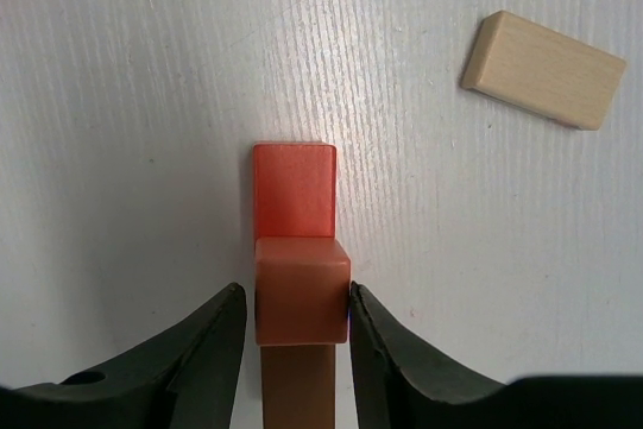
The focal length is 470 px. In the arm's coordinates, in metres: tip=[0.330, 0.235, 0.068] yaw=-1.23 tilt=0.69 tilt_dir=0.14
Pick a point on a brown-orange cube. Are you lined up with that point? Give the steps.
Brown-orange cube: at (301, 271)
Going straight down, the gripper lands at: (296, 294)
Gap right in the picture ≈ 0.001 m
Gap up in the picture ≈ 0.009 m
Picture right, in the arm's axes = (cos(yaw), sin(yaw)) = (cos(-1.23), sin(-1.23)) = (0.334, -0.942)
Picture up, in the arm's axes = (-sin(yaw), cos(yaw)) = (0.942, 0.334)
Move = gap right * picture right + gap up * picture up = 0.001 * (0.334, -0.942) + 0.009 * (0.942, 0.334) = (0.009, 0.002) m
Target = tip + move = (0.330, 0.235) + (0.009, 0.002) = (0.339, 0.237) m
Distance to move = sqrt(0.009^2 + 0.002^2) = 0.009 m
Lined up (within 0.02 m)? 0.009 < 0.02, so yes
